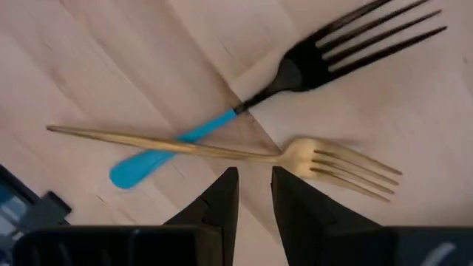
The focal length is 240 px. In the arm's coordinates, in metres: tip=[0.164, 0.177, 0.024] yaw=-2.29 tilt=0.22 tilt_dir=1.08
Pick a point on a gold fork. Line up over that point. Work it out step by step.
Gold fork: at (314, 158)
Going straight down, the gripper lands at: (265, 142)
Offset right in the picture ≈ 0.028 m
Offset up in the picture ≈ -0.008 m
Picture right, in the arm's axes = (cos(yaw), sin(yaw)) = (cos(-2.29), sin(-2.29)) = (-0.659, -0.752)
Picture up, in the arm's axes = (-sin(yaw), cos(yaw)) = (0.752, -0.659)
Move = offset right × picture right + offset up × picture up = 0.028 × (-0.659, -0.752) + (-0.008) × (0.752, -0.659) = (-0.024, -0.016) m
New position = tip + move = (0.164, 0.177) + (-0.024, -0.016) = (0.140, 0.161) m
Distance to move = √((-0.024)² + (-0.016)²) = 0.029 m
Lined up before the move (within 0.02 m)? 0.029 ≥ 0.02, so no
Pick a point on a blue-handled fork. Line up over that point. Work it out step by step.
Blue-handled fork: at (306, 71)
Going straight down, the gripper lands at: (265, 142)
Offset right in the picture ≈ 0.018 m
Offset up in the picture ≈ 0.041 m
Picture right, in the arm's axes = (cos(yaw), sin(yaw)) = (cos(-2.29), sin(-2.29)) = (-0.659, -0.752)
Picture up, in the arm's axes = (-sin(yaw), cos(yaw)) = (0.752, -0.659)
Move = offset right × picture right + offset up × picture up = 0.018 × (-0.659, -0.752) + 0.041 × (0.752, -0.659) = (0.019, -0.041) m
New position = tip + move = (0.164, 0.177) + (0.019, -0.041) = (0.183, 0.136) m
Distance to move = √(0.019² + (-0.041)²) = 0.045 m
Lined up before the move (within 0.02 m)? 0.045 ≥ 0.02, so no
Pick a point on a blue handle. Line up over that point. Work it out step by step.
Blue handle: at (135, 167)
Going straight down, the gripper lands at: (265, 142)
Offset right in the picture ≈ -0.087 m
Offset up in the picture ≈ -0.025 m
Picture right, in the arm's axes = (cos(yaw), sin(yaw)) = (cos(-2.29), sin(-2.29)) = (-0.659, -0.752)
Picture up, in the arm's axes = (-sin(yaw), cos(yaw)) = (0.752, -0.659)
Move = offset right × picture right + offset up × picture up = -0.087 × (-0.659, -0.752) + (-0.025) × (0.752, -0.659) = (0.039, 0.082) m
New position = tip + move = (0.164, 0.177) + (0.039, 0.082) = (0.203, 0.259) m
Distance to move = √(0.039² + 0.082²) = 0.091 m
Lined up before the move (within 0.02 m)? 0.091 ≥ 0.02, so no
